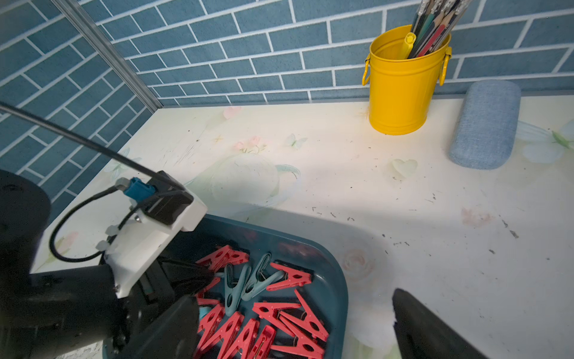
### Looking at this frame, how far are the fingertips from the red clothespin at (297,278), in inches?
6.4

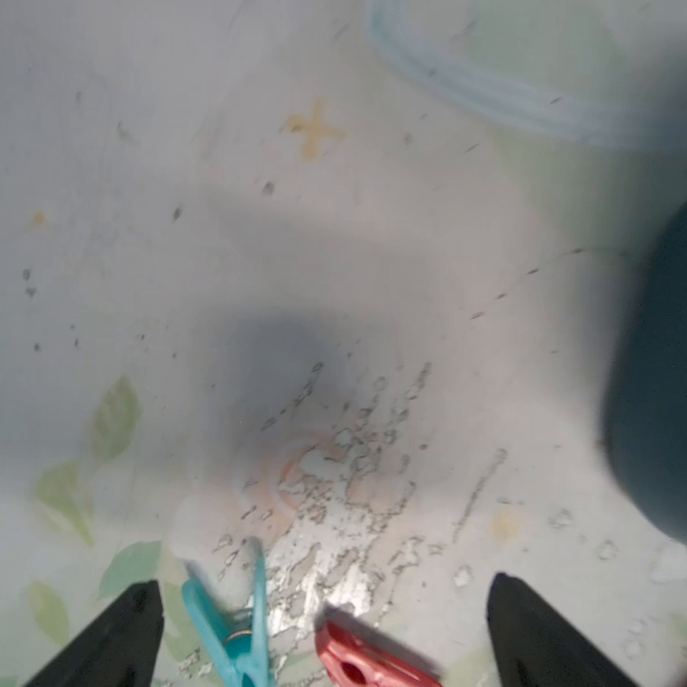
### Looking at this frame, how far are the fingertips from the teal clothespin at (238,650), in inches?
3.2

